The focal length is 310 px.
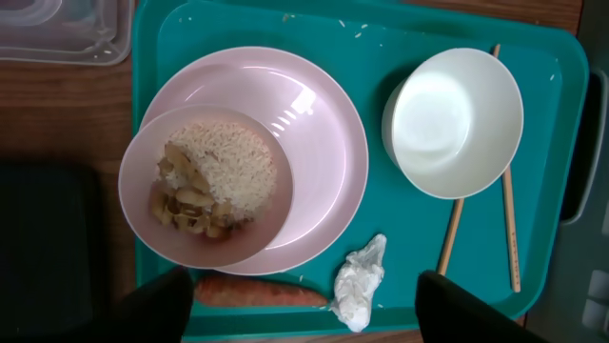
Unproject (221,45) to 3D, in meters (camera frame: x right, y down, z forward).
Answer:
(-0.068, -0.103, 0.248)

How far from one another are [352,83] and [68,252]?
277mm

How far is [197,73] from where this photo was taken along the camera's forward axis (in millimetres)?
237

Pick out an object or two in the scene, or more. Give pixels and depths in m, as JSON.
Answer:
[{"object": "pale pink round plate", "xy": [324, 143], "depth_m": 0.274}]

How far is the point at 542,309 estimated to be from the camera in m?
0.341

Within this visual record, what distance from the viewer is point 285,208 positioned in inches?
9.29

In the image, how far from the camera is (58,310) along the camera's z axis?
0.842 ft

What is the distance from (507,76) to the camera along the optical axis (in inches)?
9.74

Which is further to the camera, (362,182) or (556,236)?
(556,236)

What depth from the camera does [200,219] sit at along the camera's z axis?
0.774ft

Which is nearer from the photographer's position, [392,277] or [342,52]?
[342,52]

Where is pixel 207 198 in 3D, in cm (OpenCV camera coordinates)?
(-7.4, 1.9, 23.3)

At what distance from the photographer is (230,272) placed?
0.263 meters

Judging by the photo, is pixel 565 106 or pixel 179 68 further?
pixel 565 106

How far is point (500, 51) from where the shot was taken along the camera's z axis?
0.294 metres

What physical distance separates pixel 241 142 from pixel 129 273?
154mm

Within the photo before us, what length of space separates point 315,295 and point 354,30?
24.3 cm

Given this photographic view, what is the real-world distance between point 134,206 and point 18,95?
125 millimetres
